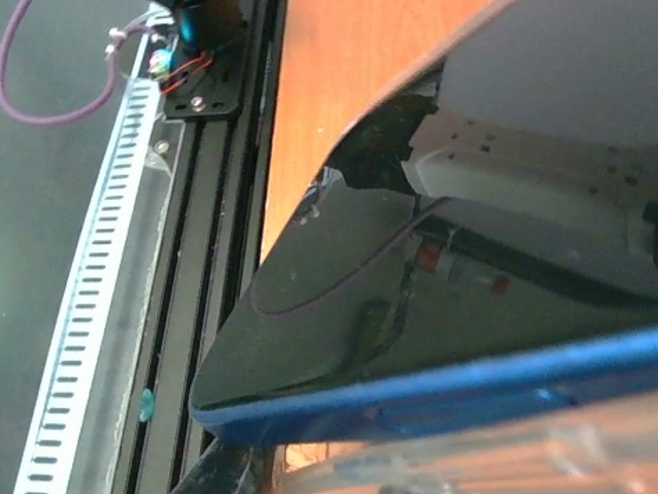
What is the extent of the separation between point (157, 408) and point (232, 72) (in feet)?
0.976

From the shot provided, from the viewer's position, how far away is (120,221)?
0.450 m

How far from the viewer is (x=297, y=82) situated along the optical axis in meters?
0.494

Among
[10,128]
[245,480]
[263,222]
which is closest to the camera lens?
[245,480]

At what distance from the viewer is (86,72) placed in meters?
0.534

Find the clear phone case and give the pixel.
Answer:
(544,462)

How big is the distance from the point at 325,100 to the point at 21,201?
0.934 ft

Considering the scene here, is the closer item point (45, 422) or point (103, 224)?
point (45, 422)

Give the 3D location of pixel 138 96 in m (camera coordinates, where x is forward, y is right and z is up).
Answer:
(0.510, -0.182, 0.144)

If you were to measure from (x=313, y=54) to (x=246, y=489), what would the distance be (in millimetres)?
486

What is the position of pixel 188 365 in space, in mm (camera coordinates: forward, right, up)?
(389, -101, -85)

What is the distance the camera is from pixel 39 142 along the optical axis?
502mm

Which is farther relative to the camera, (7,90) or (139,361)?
(7,90)

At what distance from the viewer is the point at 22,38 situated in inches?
22.51

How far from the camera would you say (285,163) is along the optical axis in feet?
1.497

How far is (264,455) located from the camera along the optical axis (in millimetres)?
82

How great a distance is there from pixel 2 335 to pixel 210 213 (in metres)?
0.187

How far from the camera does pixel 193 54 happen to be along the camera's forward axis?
0.502 meters
